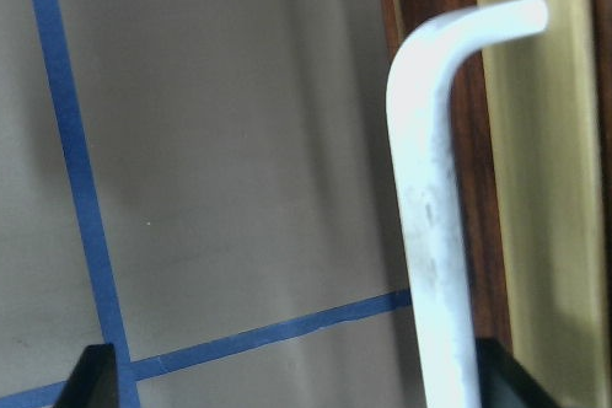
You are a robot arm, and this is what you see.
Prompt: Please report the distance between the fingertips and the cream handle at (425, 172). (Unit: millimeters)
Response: 66 millimeters

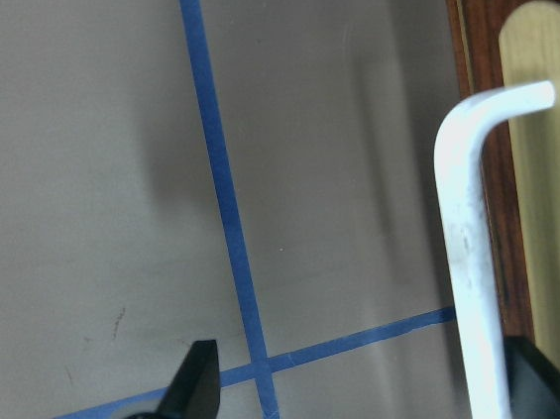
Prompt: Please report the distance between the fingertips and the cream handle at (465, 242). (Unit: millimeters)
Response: 54 millimeters

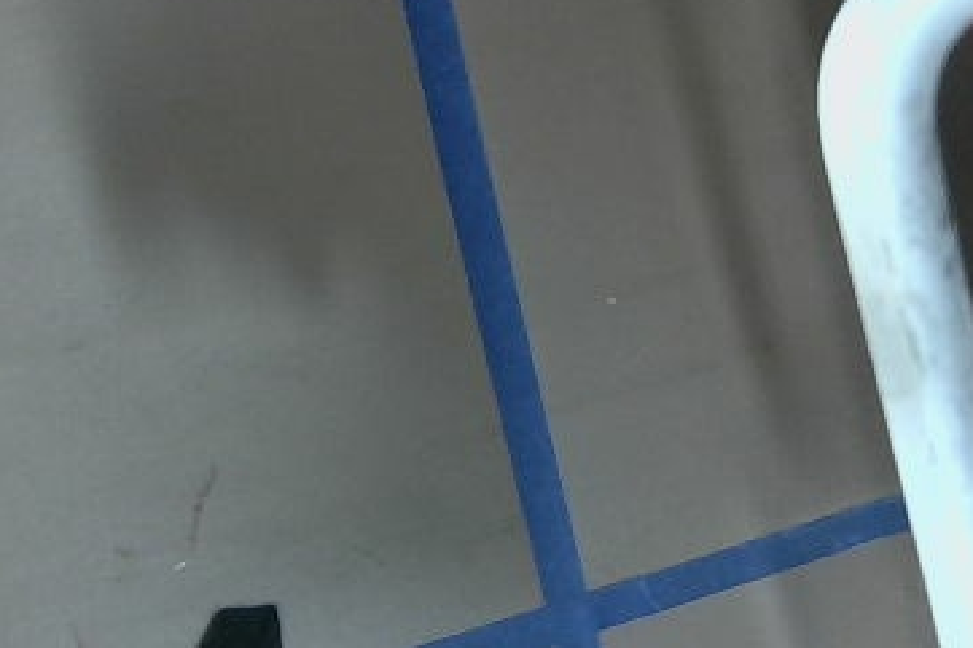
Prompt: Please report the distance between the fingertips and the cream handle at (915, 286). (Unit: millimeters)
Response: 55 millimeters

